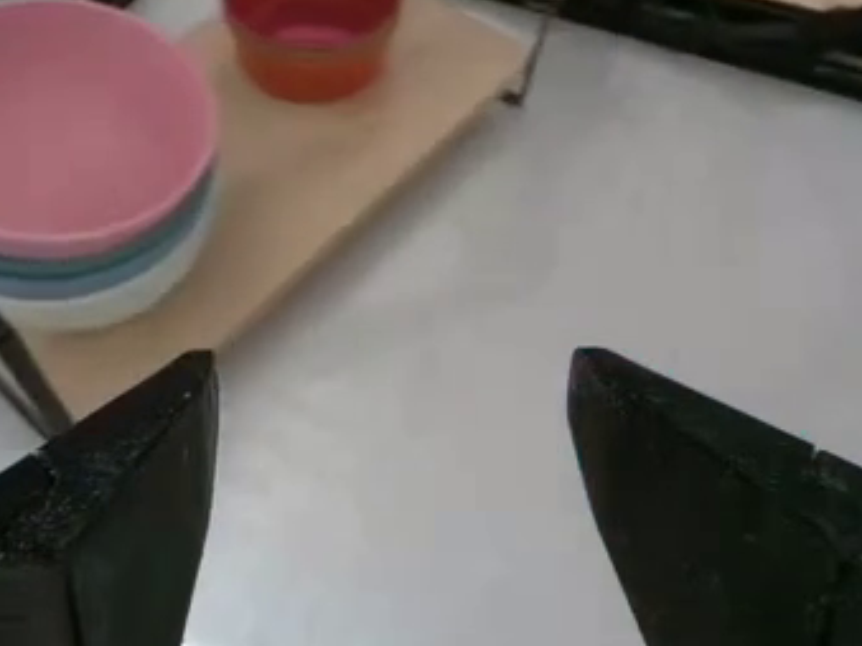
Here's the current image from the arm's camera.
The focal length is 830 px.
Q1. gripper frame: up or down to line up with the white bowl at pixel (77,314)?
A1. Go down.

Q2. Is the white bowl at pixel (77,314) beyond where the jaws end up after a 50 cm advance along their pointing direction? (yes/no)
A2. No

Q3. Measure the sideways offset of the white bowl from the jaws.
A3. Around 12.8 cm left.

